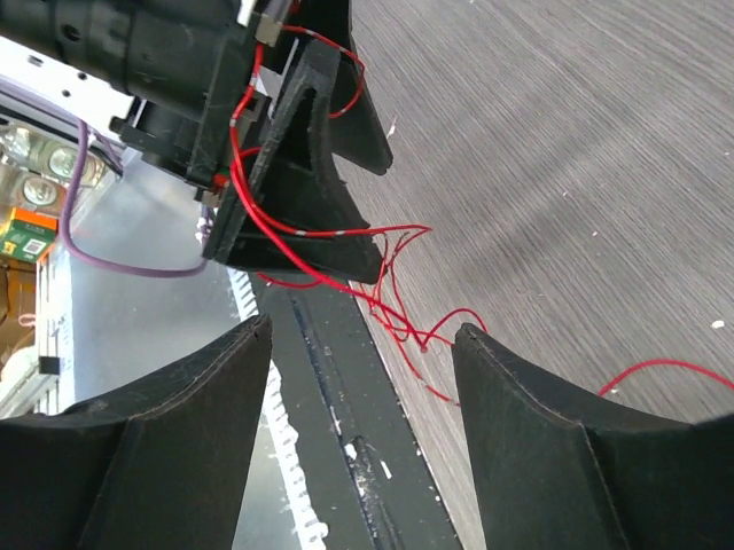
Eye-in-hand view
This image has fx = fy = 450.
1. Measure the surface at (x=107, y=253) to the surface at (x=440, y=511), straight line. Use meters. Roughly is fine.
0.60 meters.
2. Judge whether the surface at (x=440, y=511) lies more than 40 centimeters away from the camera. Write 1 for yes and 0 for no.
0
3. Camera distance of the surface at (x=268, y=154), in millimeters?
146 millimeters.
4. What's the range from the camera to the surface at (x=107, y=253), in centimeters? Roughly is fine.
66 centimeters.
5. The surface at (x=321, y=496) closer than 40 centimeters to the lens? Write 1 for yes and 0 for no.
1
